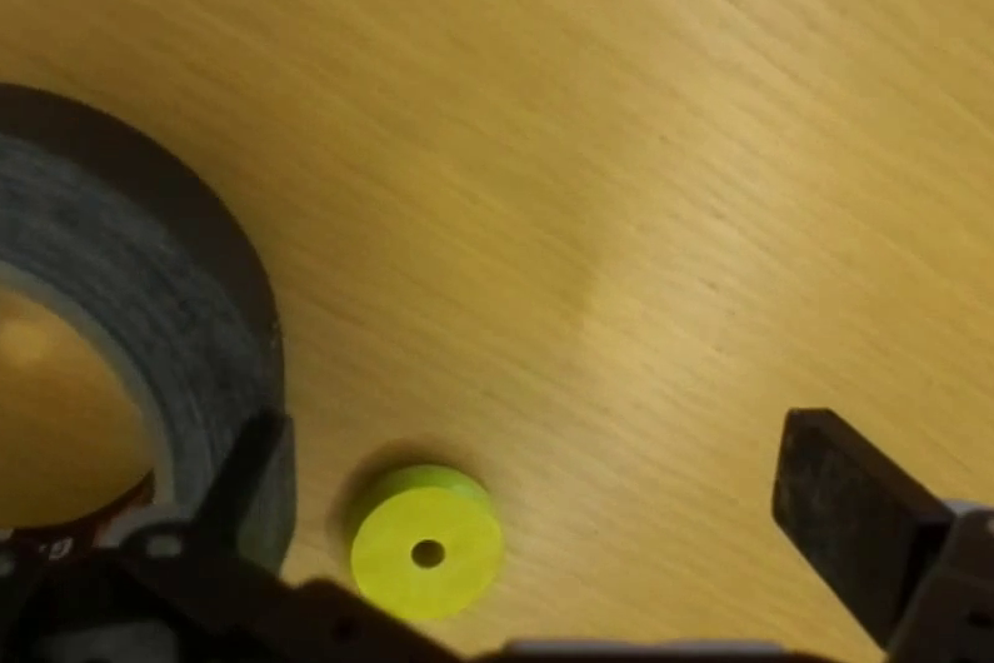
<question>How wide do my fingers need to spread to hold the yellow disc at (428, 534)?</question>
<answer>3.5 cm.</answer>
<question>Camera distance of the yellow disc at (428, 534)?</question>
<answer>20.6 cm.</answer>
